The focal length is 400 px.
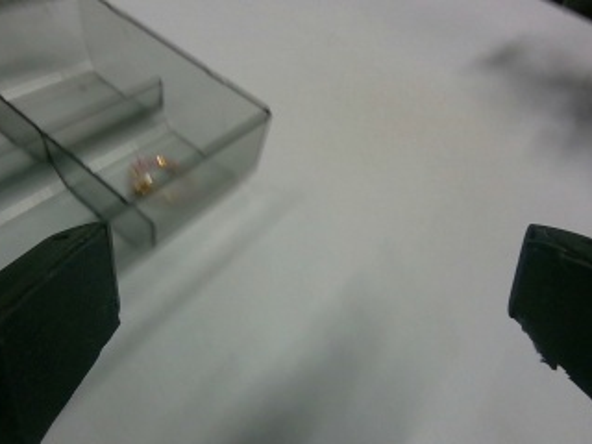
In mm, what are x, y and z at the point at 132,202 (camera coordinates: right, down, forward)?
(-49, -6, 117)

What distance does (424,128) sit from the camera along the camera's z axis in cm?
26.5

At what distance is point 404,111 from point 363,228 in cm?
11.3

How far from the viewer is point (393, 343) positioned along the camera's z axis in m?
0.17

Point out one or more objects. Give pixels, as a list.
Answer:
- small ring [147, 176]

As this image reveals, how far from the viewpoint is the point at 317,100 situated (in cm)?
25.4

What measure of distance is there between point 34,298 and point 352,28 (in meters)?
0.33

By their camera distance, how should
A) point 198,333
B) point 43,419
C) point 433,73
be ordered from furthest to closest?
point 433,73 → point 198,333 → point 43,419

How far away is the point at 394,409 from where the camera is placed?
0.15 m

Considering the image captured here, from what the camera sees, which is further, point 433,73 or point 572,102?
point 572,102

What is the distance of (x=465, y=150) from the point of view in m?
0.26

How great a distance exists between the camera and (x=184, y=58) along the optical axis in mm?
169

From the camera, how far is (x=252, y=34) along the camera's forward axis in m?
0.28

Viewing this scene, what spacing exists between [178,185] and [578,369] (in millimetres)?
115

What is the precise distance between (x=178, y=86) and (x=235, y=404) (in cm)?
13.7

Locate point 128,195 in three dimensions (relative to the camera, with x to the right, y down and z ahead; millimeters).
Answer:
(-74, -12, 173)

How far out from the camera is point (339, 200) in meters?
0.21

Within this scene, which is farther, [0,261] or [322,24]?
[322,24]
